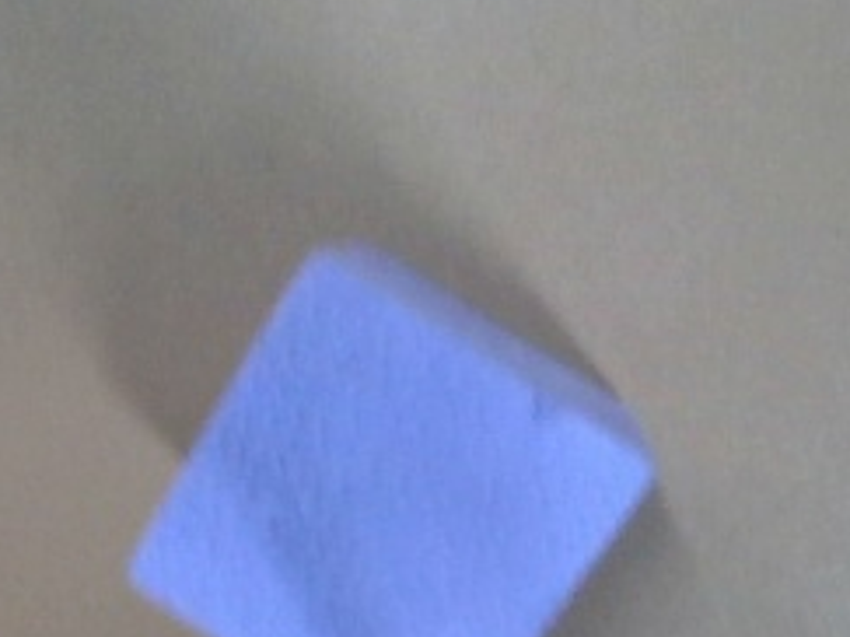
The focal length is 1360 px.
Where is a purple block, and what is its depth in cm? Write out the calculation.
Location: (407, 484)
Opposite edges: (225, 397), (557, 612)
Size in the image = sqrt((557 - 225)^2 + (612 - 397)^2) = 396 px
Real size: about 5.9 cm
Depth = focal length * real size / size in the image = 1360 * 5.9 / 396 = 20.3 cm
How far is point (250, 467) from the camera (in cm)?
20.6
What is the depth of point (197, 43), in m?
0.253
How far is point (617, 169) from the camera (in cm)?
24.2
